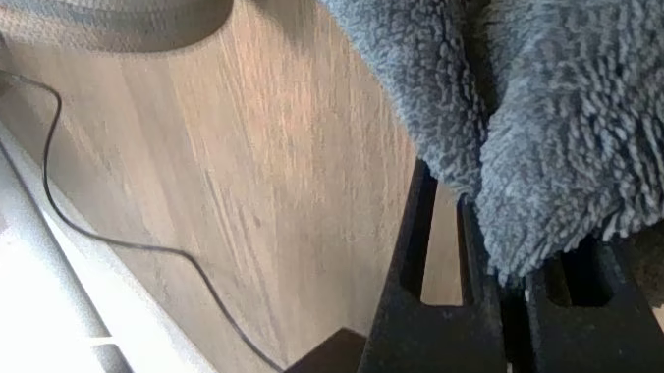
Based on this photo, what's the distance between point (285,29) and point (314,312)? (Unit: centimetres)
Just about 34.2 cm.
Need depth of point (308,153) from the camera. (Unit: centimetres)
About 47.1 cm from the camera.
Point (198,185) is further than point (380,126) by how much? (Unit: centimetres)
About 34.9 cm.
Point (285,29) further away than point (202,104)?
nope
From this vantage point, how far off is point (314,312)? (Unit: centimetres)
Roughly 66.0 cm from the viewpoint.
How far back from the lens is point (215,123)? (Unit: centimetres)
Looks like 58.2 cm.
